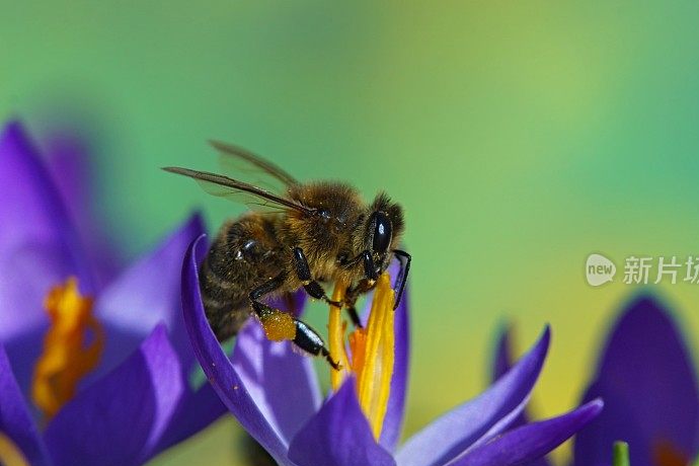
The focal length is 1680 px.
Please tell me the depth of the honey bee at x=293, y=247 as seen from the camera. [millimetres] 107
